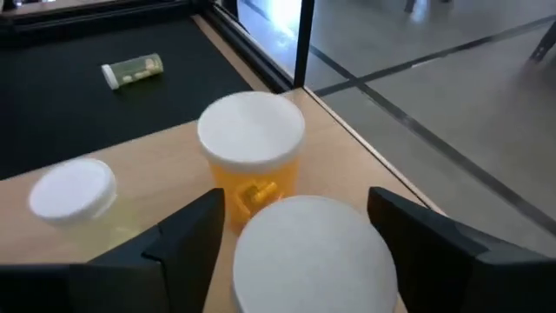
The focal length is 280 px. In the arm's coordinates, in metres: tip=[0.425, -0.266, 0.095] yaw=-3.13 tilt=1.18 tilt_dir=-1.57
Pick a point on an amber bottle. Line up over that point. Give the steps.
Amber bottle: at (252, 153)
Going straight down, the gripper lands at: (290, 300)
Offset right in the image: about -0.020 m
Offset up in the image: about 0.010 m
Image right, in the arm's axes = (cos(yaw), sin(yaw)) = (cos(-3.13), sin(-3.13)) = (-1.000, -0.012)
Image up, in the arm's axes = (-sin(yaw), cos(yaw)) = (0.012, -1.000)
Move = offset right * image right + offset up * image up = -0.020 * (-1.000, -0.012) + 0.010 * (0.012, -1.000) = (0.020, -0.010) m
Target = tip + move = (0.425, -0.266) + (0.020, -0.010) = (0.445, -0.276) m
Distance to move = sqrt(0.020^2 + (-0.010)^2) = 0.022 m
Lined up before moving (within 0.02 m)? 0.022 >= 0.02, so no
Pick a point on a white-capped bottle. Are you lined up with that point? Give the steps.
White-capped bottle: at (314, 252)
Going straight down, the gripper lands at: (290, 300)
Offset right in the image: about 0.000 m
Offset up in the image: about -0.028 m, after correcting for the viewing angle (in raw pixels, the point is above the landing spot)
Image right, in the arm's axes = (cos(yaw), sin(yaw)) = (cos(-3.13), sin(-3.13)) = (-1.000, -0.012)
Image up, in the arm's axes = (-sin(yaw), cos(yaw)) = (0.012, -1.000)
Move = offset right * image right + offset up * image up = 0.000 * (-1.000, -0.012) + (-0.028) * (0.012, -1.000) = (0.000, 0.028) m
Target = tip + move = (0.425, -0.266) + (0.000, 0.028) = (0.425, -0.238) m
Distance to move = sqrt(0.000^2 + 0.028^2) = 0.028 m
Lined up (within 0.02 m)? 0.028 >= 0.02, so no
